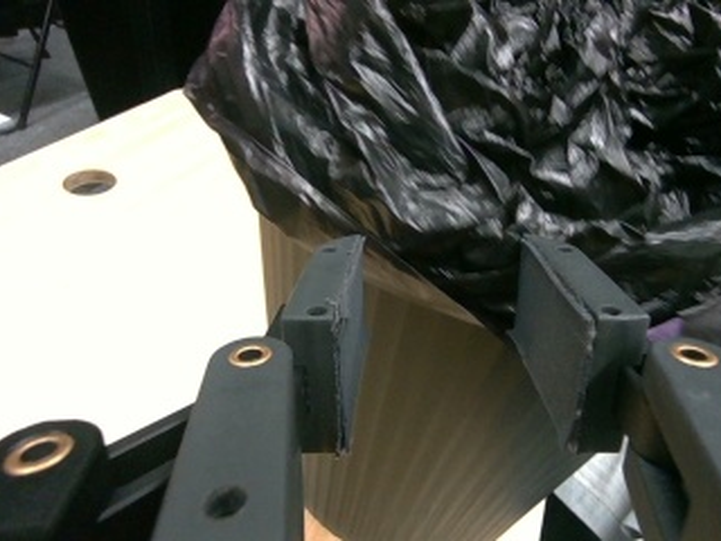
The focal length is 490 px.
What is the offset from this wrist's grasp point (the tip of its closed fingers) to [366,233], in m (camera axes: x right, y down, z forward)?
(-0.018, -0.017, 0.012)

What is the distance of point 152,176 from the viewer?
0.560m

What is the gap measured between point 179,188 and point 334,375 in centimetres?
51.9

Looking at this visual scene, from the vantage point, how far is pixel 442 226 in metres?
0.121

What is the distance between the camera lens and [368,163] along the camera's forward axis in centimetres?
12.6

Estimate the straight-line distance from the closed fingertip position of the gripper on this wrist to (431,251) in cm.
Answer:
1.7

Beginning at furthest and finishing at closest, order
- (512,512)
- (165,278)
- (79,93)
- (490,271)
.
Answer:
(79,93) > (165,278) > (512,512) > (490,271)

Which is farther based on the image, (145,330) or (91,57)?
(91,57)

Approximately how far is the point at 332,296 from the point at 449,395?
0.099 metres

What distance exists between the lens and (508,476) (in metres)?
0.208

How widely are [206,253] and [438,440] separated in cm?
35.2

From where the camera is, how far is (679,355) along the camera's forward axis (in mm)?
66

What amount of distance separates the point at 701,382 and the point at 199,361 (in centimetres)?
37.5

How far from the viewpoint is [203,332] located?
41.2 centimetres

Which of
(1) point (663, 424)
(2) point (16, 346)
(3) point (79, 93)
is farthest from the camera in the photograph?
(3) point (79, 93)

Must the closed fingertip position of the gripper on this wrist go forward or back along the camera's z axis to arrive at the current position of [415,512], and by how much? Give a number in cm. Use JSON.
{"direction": "forward", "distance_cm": 12.3}

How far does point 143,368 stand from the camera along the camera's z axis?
0.380 m

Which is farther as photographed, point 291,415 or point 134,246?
point 134,246

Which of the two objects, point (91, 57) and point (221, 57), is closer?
point (221, 57)

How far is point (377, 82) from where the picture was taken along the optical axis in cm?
12.3

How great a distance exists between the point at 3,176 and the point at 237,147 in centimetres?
53.0

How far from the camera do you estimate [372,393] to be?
185mm

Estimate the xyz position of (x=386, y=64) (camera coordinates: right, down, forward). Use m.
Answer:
(0.007, -0.052, 0.123)

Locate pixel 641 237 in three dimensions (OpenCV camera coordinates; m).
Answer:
(0.065, -0.008, 0.109)

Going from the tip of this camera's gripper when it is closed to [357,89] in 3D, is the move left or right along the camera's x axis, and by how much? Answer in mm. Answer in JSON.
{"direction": "left", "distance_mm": 20}

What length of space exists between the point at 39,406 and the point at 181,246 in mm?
183

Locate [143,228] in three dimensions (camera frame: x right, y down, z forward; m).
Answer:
(-0.210, -0.041, 0.495)
